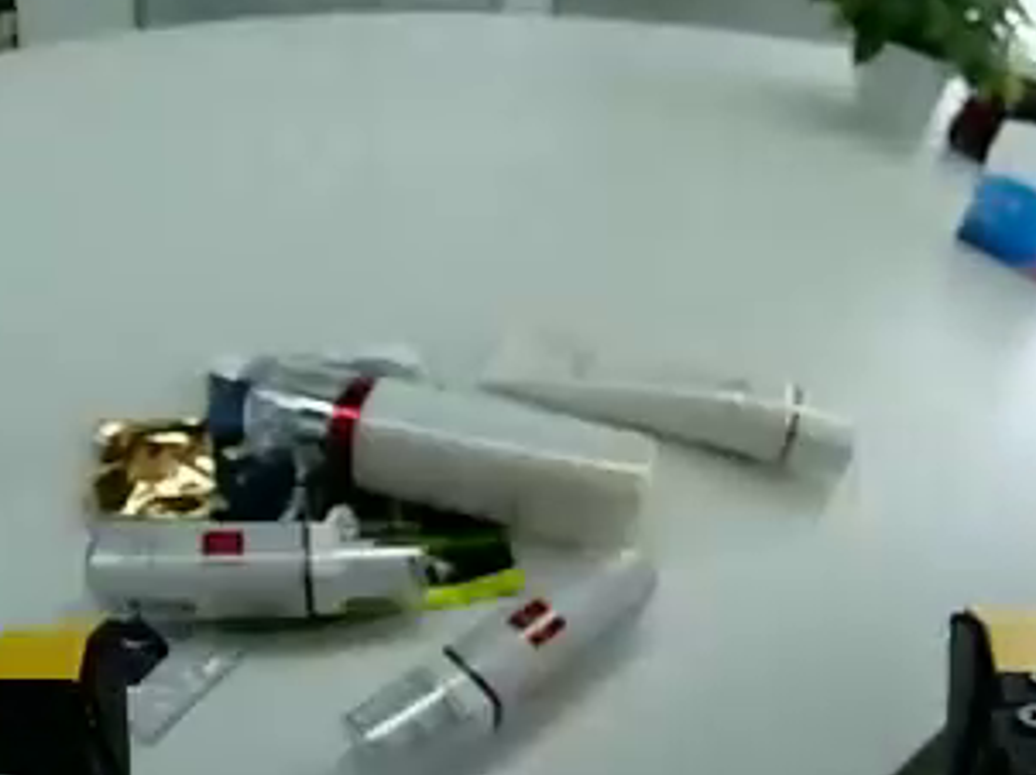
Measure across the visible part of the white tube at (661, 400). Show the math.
Real size ≈ 18.7 cm
Opposite edges: (489, 368), (853, 436)
Size in pixels = √((853 − 489)² + (436 − 368)²) = 370 px
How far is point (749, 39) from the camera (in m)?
1.345
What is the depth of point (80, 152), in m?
0.550
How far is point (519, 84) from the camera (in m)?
0.822
